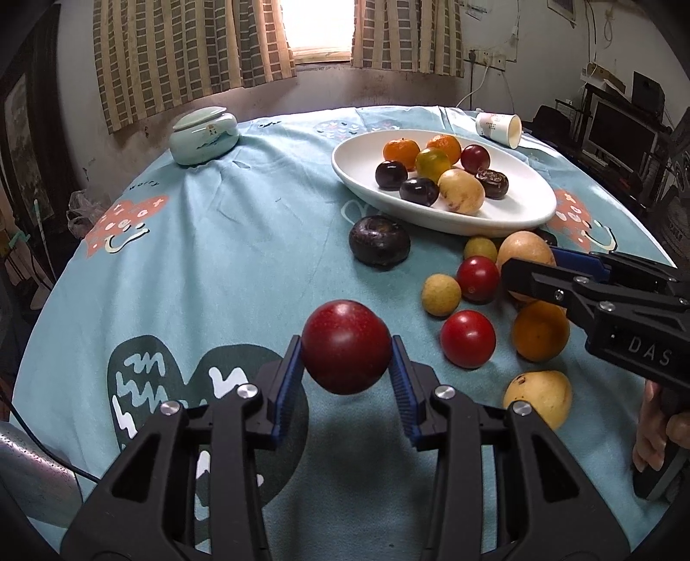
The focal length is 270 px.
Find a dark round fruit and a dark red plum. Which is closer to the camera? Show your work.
Dark round fruit: at (378, 242), depth ≈ 18.1 cm
Dark red plum: at (346, 347), depth ≈ 9.6 cm
Compare the depths: 9.6 < 18.1
Closer to the camera: dark red plum
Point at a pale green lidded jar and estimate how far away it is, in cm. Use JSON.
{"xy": [204, 135], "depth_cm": 35.8}
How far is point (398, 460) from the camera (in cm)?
10.1
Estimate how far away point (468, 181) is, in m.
0.206
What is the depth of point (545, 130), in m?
0.829
